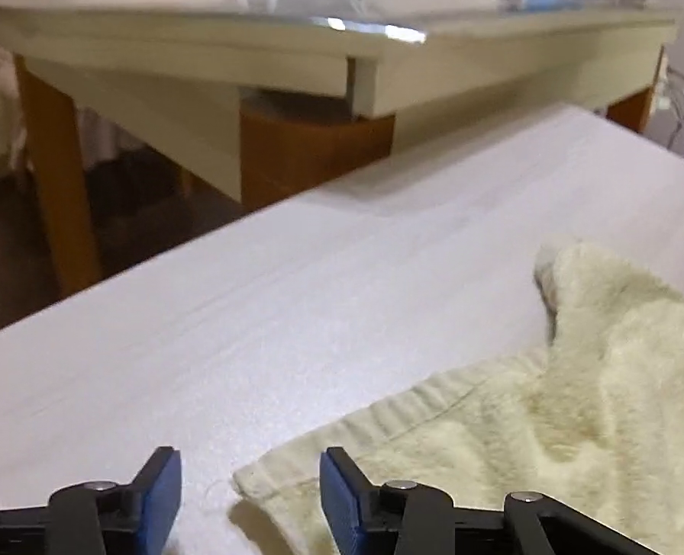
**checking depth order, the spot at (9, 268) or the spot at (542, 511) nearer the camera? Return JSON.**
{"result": "spot at (542, 511)"}

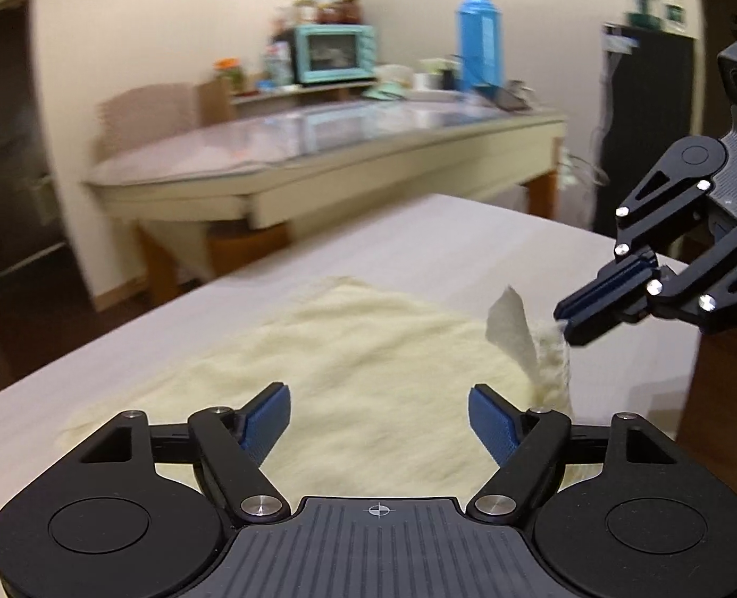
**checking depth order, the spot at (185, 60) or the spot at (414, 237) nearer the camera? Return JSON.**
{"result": "spot at (414, 237)"}

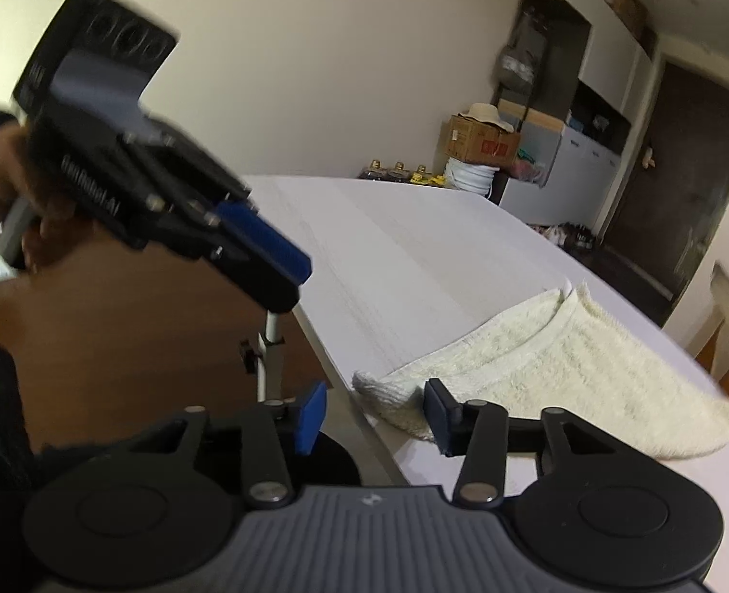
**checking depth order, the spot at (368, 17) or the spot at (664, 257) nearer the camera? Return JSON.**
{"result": "spot at (368, 17)"}

